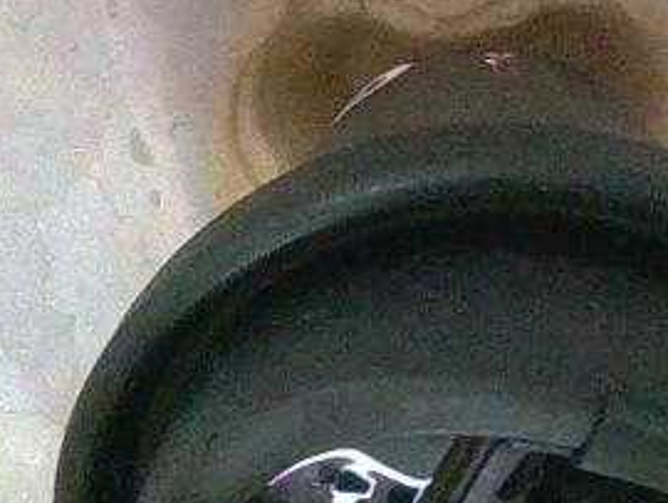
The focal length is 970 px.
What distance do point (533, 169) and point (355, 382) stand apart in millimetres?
23

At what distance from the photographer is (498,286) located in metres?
0.080

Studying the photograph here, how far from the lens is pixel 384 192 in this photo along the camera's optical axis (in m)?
0.081

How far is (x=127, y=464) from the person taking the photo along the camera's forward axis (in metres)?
0.096

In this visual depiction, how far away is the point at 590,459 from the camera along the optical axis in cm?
6.8

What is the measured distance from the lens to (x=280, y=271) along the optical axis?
0.283 feet

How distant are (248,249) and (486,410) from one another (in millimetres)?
26

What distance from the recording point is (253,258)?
0.084 meters

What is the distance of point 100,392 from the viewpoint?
9.0 centimetres

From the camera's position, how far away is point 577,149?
8.1 centimetres

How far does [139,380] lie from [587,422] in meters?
0.042

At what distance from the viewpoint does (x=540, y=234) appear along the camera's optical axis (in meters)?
0.084

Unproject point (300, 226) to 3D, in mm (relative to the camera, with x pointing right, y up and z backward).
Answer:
(-3, 2, -83)

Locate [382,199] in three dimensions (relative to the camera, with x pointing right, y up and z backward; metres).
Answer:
(0.004, 0.004, -0.081)

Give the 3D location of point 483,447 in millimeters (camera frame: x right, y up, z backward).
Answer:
(11, -15, -71)

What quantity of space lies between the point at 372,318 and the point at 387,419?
1.0cm
